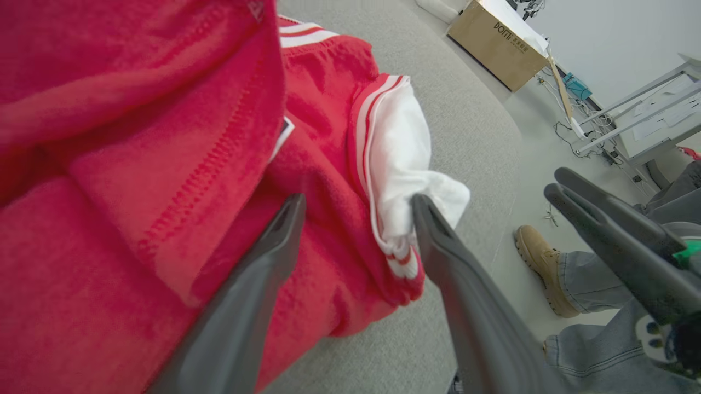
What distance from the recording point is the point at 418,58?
0.30 metres

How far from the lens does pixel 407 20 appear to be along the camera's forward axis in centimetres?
36.4

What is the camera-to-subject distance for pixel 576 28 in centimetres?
266.1

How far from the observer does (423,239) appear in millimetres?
87

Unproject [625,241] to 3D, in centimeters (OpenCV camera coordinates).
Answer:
(13.0, 2.6, 12.1)

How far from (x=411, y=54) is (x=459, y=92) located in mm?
76

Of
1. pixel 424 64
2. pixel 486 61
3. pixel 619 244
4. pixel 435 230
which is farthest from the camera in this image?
pixel 486 61

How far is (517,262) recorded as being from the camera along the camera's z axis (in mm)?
781

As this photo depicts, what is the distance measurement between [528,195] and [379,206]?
1205 millimetres

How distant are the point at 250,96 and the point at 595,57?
12.879ft

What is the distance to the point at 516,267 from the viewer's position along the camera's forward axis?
2.512 feet

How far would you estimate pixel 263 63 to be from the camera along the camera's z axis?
82mm

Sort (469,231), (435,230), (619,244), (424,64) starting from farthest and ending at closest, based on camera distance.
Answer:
(424,64) > (469,231) > (619,244) > (435,230)

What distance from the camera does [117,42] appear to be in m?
0.07

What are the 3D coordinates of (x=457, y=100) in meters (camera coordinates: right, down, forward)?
(0.120, -0.099, 0.302)

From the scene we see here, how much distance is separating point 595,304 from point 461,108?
74.9 cm

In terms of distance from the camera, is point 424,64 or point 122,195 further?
point 424,64

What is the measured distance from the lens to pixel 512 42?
1548mm

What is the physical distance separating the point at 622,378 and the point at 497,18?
5.719ft

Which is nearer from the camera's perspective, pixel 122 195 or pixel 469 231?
pixel 122 195

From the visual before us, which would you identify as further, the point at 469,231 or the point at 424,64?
the point at 424,64

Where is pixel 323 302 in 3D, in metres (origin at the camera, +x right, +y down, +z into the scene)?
(-0.010, 0.041, 0.096)

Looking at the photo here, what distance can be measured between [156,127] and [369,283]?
0.09 m
